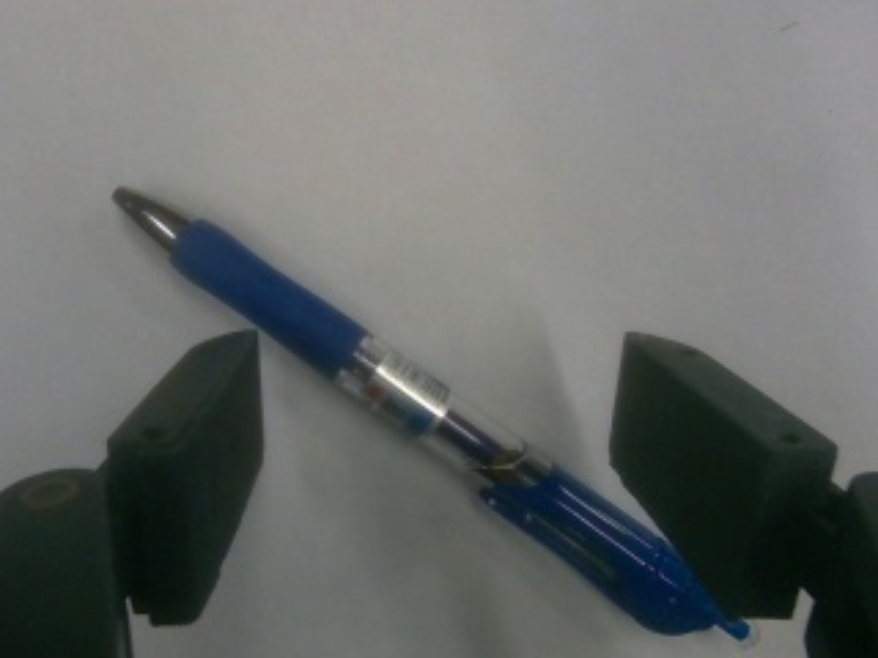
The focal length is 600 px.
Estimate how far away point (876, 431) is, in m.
0.127
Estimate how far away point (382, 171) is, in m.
0.124
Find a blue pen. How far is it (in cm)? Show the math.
Location: (624, 557)
Edge pixels: (153, 201), (711, 627)
Span in the image = sqrt((711 - 153)^2 + (627 - 201)^2) = 702 px
True span ≈ 13.4 cm
Distance from the camera = focal length * true span / span in the image = 600 * 13.4 / 702 = 11.5 cm
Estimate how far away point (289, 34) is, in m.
0.124
